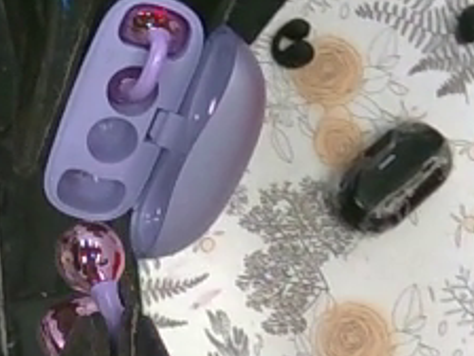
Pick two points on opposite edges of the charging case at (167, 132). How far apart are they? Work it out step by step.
Real span: about 4.7 cm
Opposite edges: (75, 86), (244, 170)
Span in the image = sqrt((244 - 75)^2 + (170 - 86)^2) = 189 px
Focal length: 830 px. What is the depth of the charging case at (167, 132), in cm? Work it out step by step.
Depth = focal length * real span / span in the image = 830 * 4.7 / 189 = 20.6 cm
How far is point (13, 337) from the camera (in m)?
0.454
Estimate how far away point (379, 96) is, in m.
0.454
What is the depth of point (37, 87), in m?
0.213
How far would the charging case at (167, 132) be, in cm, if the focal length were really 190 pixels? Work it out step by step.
Depth = focal length * real span / span in the image = 190 * 4.7 / 189 = 4.7 cm
